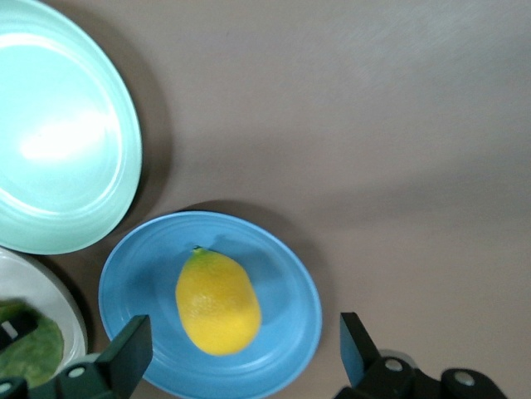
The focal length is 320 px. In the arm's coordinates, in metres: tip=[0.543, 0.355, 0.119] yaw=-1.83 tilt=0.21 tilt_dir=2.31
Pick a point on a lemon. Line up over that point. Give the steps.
Lemon: at (217, 300)
Where the gripper would land: (267, 235)
Error right in the picture: about -0.033 m
Error up in the picture: about -0.032 m
Picture right, in the arm's axes = (cos(yaw), sin(yaw)) = (cos(-1.83), sin(-1.83)) = (-0.256, -0.967)
Picture up, in the arm's axes = (-sin(yaw), cos(yaw)) = (0.967, -0.256)
Move = error right * picture right + error up * picture up = -0.033 * (-0.256, -0.967) + (-0.032) * (0.967, -0.256) = (-0.022, 0.040) m
Goal = tip + move = (0.543, 0.355) + (-0.022, 0.040) = (0.521, 0.395) m
Length of the move = sqrt((-0.022)^2 + 0.040^2) = 0.046 m
Lined up to begin with (within 0.02 m)? 0.046 >= 0.02, so no
